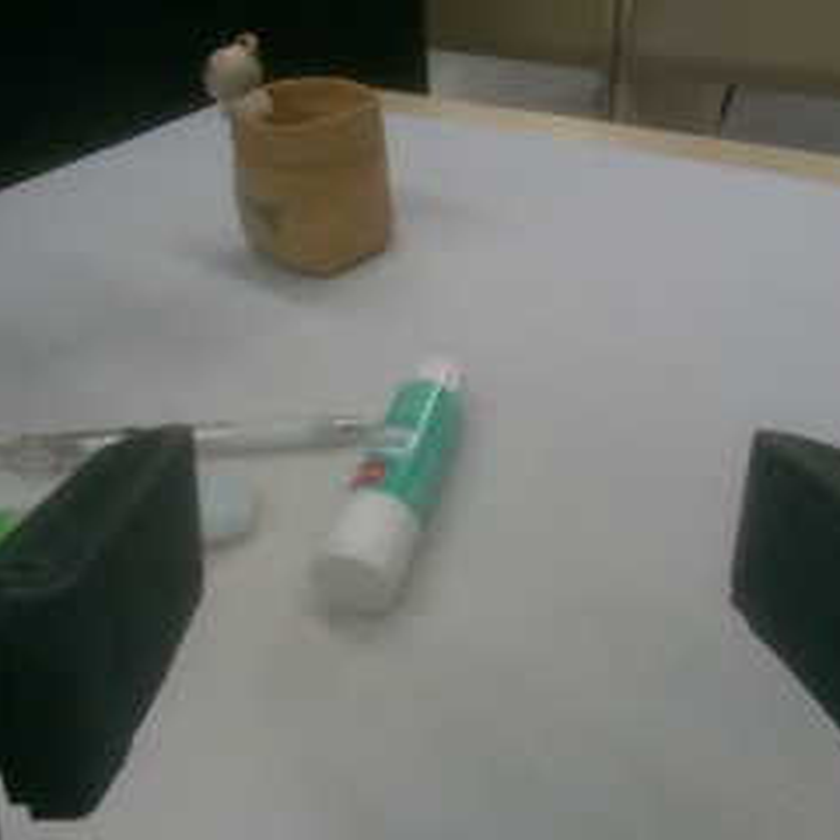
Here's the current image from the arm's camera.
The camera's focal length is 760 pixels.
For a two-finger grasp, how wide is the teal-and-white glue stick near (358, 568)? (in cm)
Maybe 2.4 cm.
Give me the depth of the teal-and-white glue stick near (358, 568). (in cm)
I'd estimate 20.8 cm.
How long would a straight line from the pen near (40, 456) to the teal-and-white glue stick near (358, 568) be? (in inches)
That's roughly 5.8 in.
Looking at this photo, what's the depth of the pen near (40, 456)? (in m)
The camera is 0.285 m from the pen near (40, 456).
